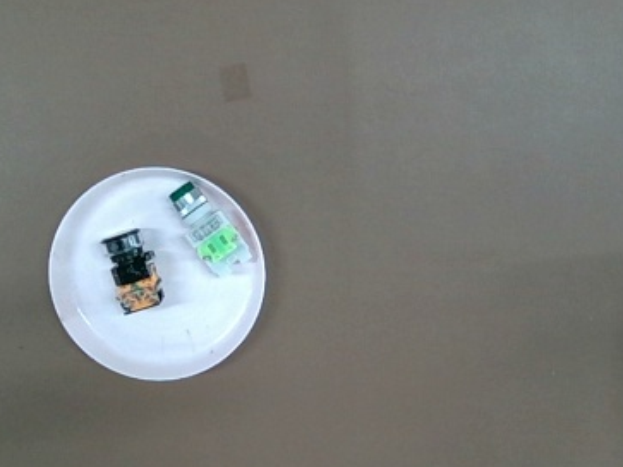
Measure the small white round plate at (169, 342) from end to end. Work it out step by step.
Actual span ≈ 18.4 cm
Endpoints: (80, 197), (232, 349)
Span in the image = √((232 − 80)² + (349 − 197)²) = 215 px
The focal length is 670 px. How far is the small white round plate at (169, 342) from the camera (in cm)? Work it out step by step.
Distance from the camera = focal length × actual span / span in the image = 670 × 18.4 / 215 = 57.3 cm
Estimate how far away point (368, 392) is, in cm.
60.3
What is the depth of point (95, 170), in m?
0.574
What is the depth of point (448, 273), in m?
0.591
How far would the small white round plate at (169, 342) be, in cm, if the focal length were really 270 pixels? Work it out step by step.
Distance from the camera = focal length × actual span / span in the image = 270 × 18.4 / 215 = 23.1 cm
